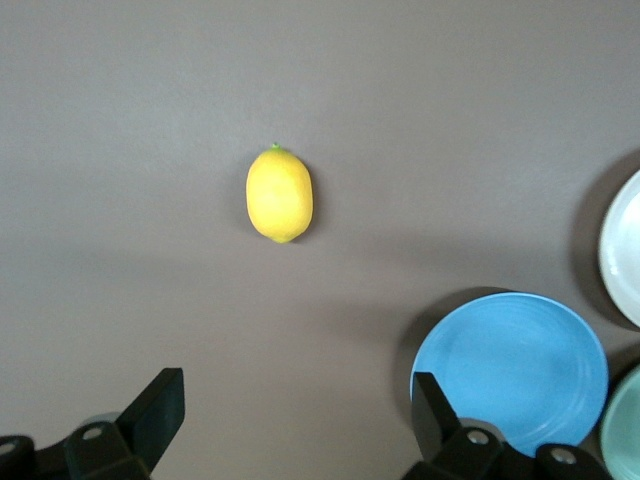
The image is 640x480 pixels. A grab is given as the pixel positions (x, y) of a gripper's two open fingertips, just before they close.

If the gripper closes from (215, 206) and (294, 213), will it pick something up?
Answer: No

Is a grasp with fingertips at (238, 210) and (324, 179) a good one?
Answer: Yes

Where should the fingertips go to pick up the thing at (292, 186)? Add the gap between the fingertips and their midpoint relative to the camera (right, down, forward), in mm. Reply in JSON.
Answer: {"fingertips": [[239, 195], [324, 196]], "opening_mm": 82, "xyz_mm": [-40, -46, 372]}

